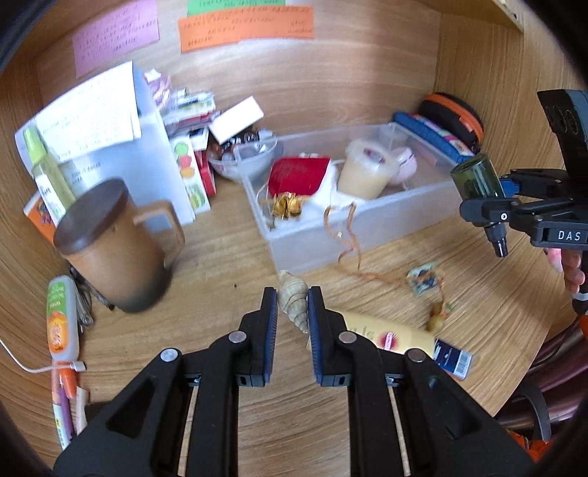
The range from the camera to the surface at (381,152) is 25.1 cm.
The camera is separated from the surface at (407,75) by 34.5 cm.
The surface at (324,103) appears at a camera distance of 35.7 cm.
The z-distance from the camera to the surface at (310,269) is 22.0 cm.
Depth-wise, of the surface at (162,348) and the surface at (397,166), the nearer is the surface at (162,348).
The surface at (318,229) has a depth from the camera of 17.4 cm.
